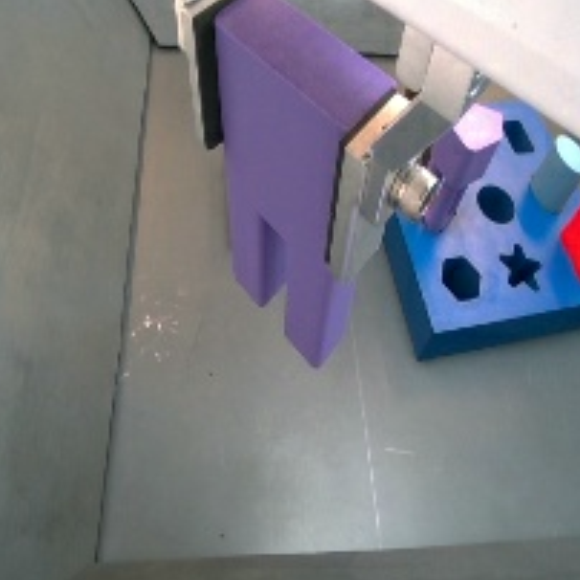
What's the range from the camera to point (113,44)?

Looks like 57.3 cm.

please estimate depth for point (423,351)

The camera is 47.6 cm from point (423,351).

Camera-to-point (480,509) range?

It's 43.6 cm away.

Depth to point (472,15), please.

Approximately 6.8 cm.

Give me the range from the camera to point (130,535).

About 39.4 cm from the camera.

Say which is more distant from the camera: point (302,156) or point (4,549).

Point (4,549) sits farther back.

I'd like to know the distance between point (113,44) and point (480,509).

It's about 59.3 cm.

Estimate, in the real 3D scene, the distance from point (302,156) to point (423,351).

About 38.3 cm, straight-line.

